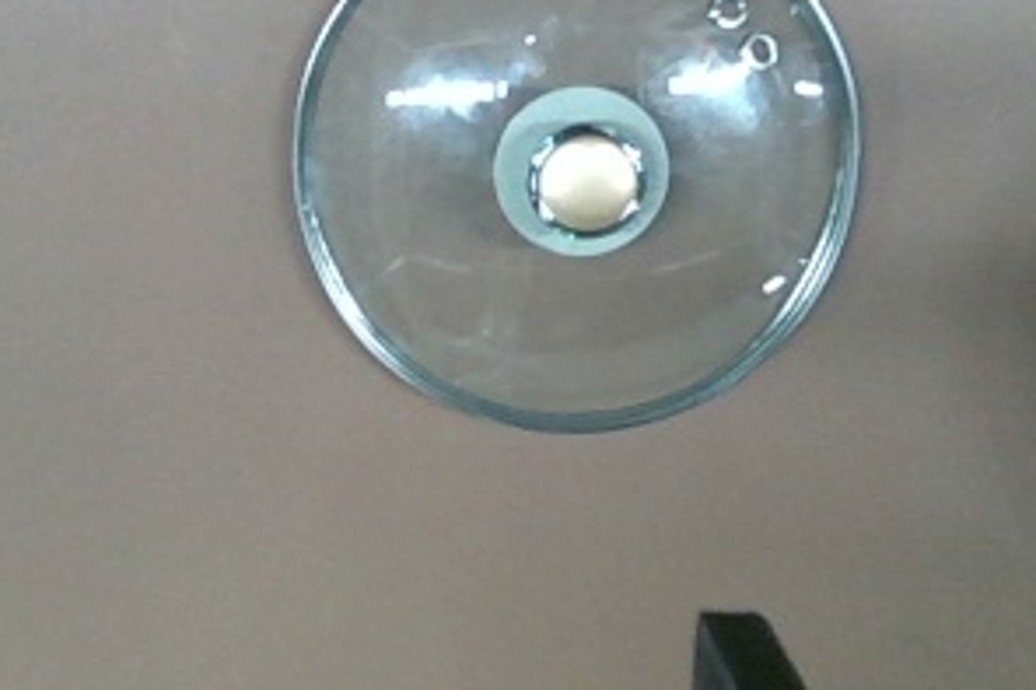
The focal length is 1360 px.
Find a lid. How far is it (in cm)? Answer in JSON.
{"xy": [575, 124], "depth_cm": 53.6}
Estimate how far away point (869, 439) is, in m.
0.600
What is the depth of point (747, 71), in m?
0.574
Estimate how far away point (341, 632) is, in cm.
62.9
